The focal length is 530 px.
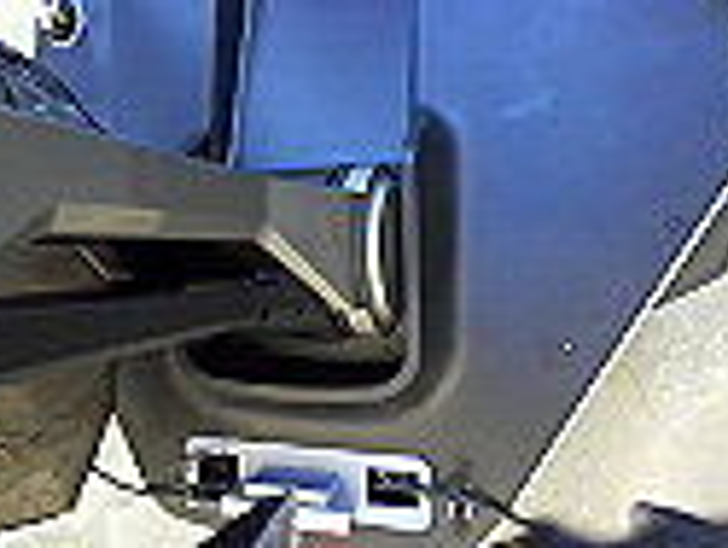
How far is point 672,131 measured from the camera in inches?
13.48

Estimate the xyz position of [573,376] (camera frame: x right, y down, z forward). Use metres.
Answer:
(0.143, 0.070, 0.351)

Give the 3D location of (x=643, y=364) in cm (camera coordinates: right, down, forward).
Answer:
(33.5, 10.9, 61.3)

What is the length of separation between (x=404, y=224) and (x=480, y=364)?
0.113 meters

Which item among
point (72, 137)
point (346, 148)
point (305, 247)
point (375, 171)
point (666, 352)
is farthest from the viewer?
point (666, 352)

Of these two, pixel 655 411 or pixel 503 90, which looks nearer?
pixel 503 90

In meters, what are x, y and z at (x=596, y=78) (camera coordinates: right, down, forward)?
(0.165, -0.139, 0.363)

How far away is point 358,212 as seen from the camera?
1.047 ft

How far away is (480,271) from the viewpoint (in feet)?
1.219

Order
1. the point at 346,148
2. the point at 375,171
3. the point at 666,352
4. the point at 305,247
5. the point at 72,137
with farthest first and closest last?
1. the point at 666,352
2. the point at 346,148
3. the point at 375,171
4. the point at 305,247
5. the point at 72,137

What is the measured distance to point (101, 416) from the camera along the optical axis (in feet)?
1.438

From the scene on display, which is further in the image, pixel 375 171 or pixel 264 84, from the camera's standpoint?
pixel 264 84

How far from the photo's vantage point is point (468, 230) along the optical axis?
0.376 m

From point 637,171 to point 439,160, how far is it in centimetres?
13.6

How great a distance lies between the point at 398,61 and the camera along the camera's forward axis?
17.28 inches

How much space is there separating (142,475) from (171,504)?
0.153 feet

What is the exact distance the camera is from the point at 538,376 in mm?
358

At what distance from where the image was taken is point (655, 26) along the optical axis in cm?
35.3

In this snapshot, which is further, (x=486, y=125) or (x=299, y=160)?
(x=299, y=160)

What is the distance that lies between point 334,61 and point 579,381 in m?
0.339

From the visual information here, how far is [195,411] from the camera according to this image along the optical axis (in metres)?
0.464

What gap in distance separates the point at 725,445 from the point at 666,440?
0.062 m

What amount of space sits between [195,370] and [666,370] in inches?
20.66
